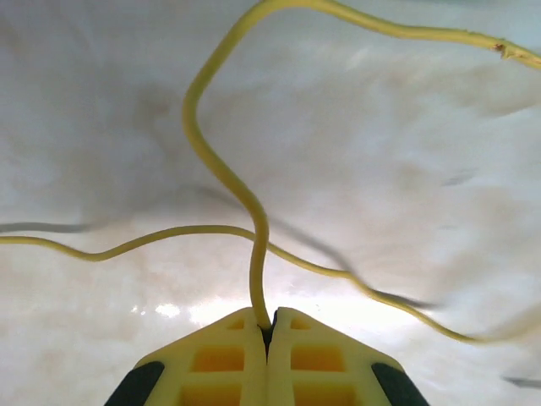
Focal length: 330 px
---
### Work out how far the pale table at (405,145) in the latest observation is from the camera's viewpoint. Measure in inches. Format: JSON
{"answer_in": 5.4}

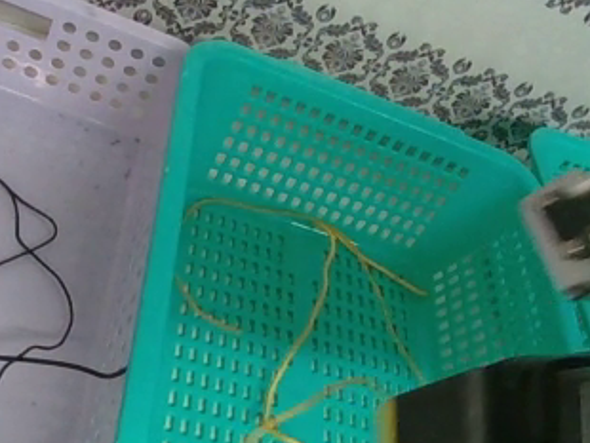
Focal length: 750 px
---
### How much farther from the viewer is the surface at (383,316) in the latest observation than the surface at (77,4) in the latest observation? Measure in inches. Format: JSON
{"answer_in": 3.1}

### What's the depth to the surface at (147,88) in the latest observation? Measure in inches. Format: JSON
{"answer_in": 19.3}

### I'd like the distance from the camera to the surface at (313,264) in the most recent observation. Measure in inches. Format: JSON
{"answer_in": 20.7}

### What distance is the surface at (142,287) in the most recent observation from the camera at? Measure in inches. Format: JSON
{"answer_in": 13.1}

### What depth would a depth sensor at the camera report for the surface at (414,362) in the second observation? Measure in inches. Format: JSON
{"answer_in": 20.4}

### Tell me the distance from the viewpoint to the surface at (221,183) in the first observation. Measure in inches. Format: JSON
{"answer_in": 5.3}

